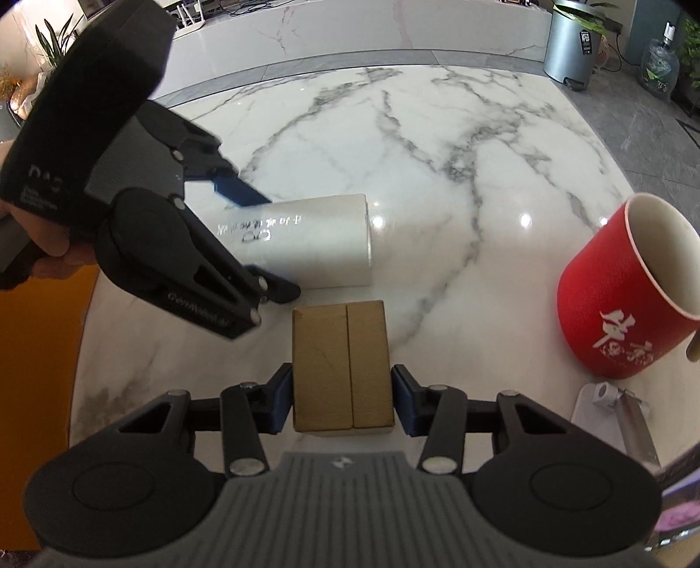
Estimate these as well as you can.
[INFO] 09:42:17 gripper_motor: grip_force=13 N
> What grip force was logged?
13 N
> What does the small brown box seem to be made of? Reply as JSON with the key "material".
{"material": "cardboard"}
> Depth estimate for the spot at (306, 240), please. Report lengths in cm.
approximately 20.7 centimetres
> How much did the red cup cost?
I can't tell the red cup's price from a photo.
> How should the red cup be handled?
Keep it upright, grip gently
> What is the distance between the spot at (306, 240) and the spot at pixel (406, 496), measured point to point in cm?
approximately 17.7 centimetres
